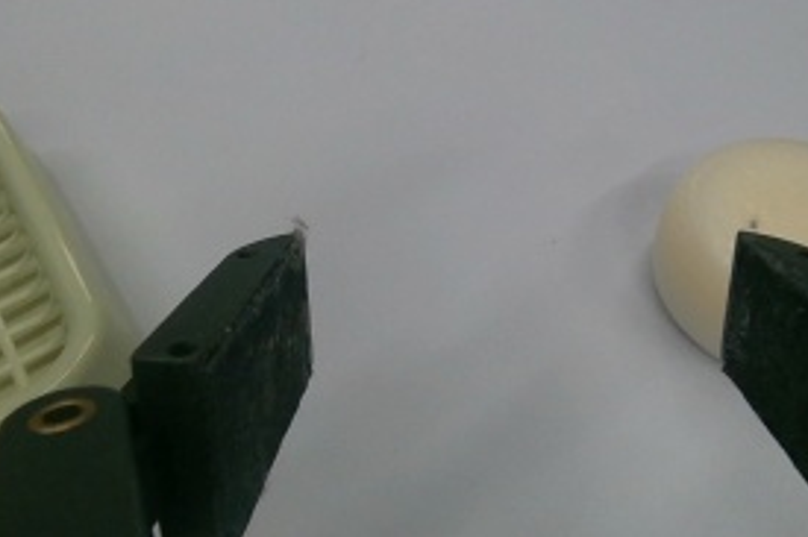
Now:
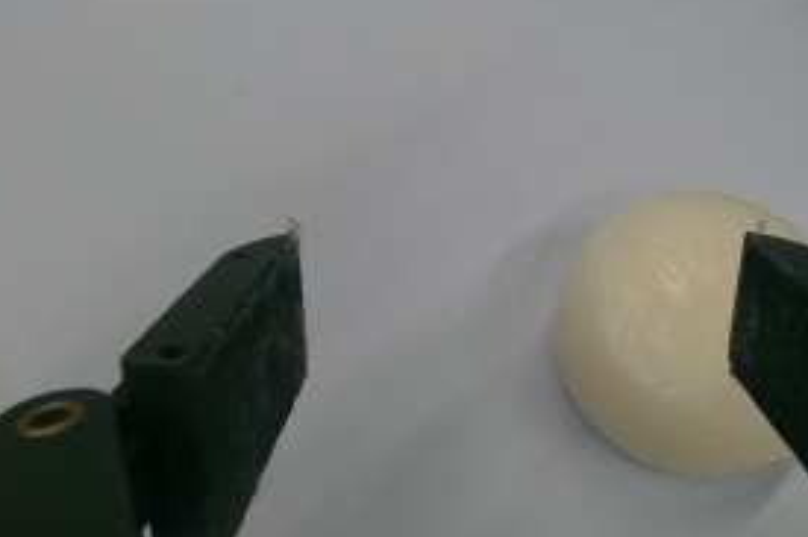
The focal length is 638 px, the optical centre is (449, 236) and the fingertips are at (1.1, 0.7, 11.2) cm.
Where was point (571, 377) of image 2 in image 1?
[668, 294]
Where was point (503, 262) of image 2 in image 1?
[602, 205]
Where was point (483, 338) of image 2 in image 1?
[587, 266]
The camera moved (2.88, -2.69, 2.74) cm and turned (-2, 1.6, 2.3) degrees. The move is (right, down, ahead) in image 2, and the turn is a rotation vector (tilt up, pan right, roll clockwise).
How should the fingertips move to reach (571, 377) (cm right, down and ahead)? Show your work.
Match in image 1: (668, 294)
Lens distortion: small
With the camera's turn undone = (668, 294) rotated by (2, -1.6, -2.3) degrees = (649, 263)
Parallax in y = 263 - 377 = -114 px
Pixels from centre = 263 - 236 = 27 px
Depth = (focal length * move down - pixels from centre * move ahead) / parallax = (638 * (-2.69) - 27 * 2.74) / (-114) = (-1716.22 - 73.98) / (-114) = -1790.2 / (-114) = 15.7 cm
Right of the camera = (x - centre x) * depth / focal length = (571 - 449) * 15.7 / 638 = 3.0 cm
Down from the camera = (y - centre y) * depth / focal length = (377 - 236) * 15.7 / 638 = 3.5 cm
From the fingertips = (right, down, depth) - fingertips = (3.0, 3.5, 15.7) - (1.1, 0.7, 11.2) = (1.9, 2.8, 4.5) cm
Between the fingers? no
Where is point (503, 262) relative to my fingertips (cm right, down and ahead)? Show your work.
Match in image 1: (602, 205)
Lens distortion: small
With the camera's turn undone = (602, 205) rotated by (2, -1.6, -2.3) degrees = (582, 177)
Parallax in y = 177 - 262 = -85 px
Pixels from centre = 177 - 236 = -59 px
Depth = (focal length * move down - pixels from centre * move ahead) / parallax = (638 * (-2.69) - (-59) * 2.74) / (-85) = (-1716.22 - (-161.66)) / (-85) = -1554.56 / (-85) = 18.3 cm
Right of the camera = (x - centre x) * depth / focal length = (503 - 449) * 18.3 / 638 = 1.5 cm
Down from the camera = (y - centre y) * depth / focal length = (262 - 236) * 18.3 / 638 = 0.7 cm
From the fingertips = (right, down, depth) - fingertips = (1.5, 0.7, 18.3) - (1.1, 0.7, 11.2) = (0.4, 0.0, 7.1) cm
Between the fingers? no
